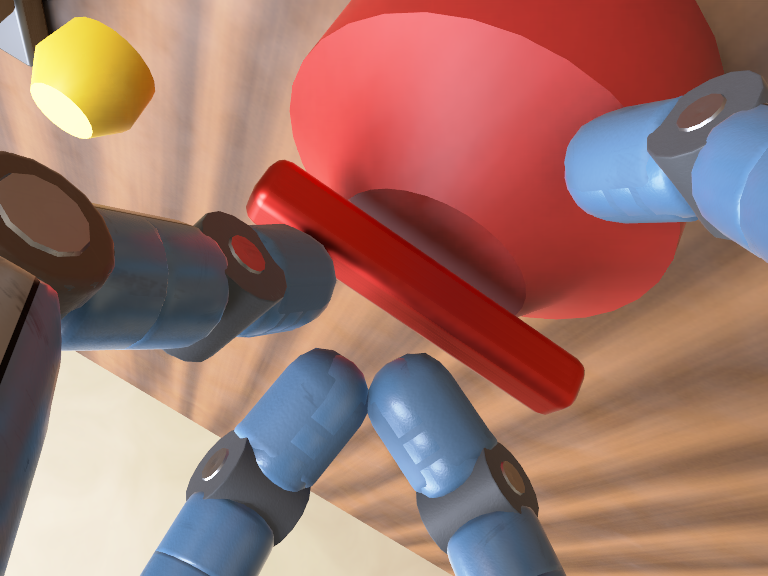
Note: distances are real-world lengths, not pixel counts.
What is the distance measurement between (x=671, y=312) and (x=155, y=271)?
21.8 centimetres

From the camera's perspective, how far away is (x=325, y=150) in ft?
0.64

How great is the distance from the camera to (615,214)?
5.50 inches

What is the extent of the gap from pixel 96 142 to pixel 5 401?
0.34 m

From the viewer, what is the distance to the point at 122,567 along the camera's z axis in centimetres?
295.8

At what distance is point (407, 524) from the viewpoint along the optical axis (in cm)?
72.0

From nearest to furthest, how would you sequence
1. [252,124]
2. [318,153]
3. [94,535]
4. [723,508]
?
[318,153] → [252,124] → [723,508] → [94,535]

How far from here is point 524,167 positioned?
0.16m

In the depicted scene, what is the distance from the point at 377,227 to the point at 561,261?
4.5 centimetres

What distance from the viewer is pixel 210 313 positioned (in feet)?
0.39

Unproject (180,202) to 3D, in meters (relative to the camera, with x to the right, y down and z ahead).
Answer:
(-0.108, -0.045, 0.388)

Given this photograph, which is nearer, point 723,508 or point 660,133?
point 660,133

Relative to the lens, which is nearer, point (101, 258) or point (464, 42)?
point (101, 258)

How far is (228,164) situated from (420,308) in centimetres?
19.6

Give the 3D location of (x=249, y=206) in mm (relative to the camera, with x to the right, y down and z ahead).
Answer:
(-30, -18, 166)

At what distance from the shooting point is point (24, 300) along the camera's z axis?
0.08 meters

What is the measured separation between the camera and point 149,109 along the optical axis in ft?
1.08

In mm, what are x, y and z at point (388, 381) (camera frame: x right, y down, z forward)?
(1, 21, 163)

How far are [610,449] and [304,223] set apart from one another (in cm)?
28.0

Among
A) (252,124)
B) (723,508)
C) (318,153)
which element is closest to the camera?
(318,153)

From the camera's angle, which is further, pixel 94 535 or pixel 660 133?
pixel 94 535

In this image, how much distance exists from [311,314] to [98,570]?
320.2 cm

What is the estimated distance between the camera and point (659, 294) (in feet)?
0.88
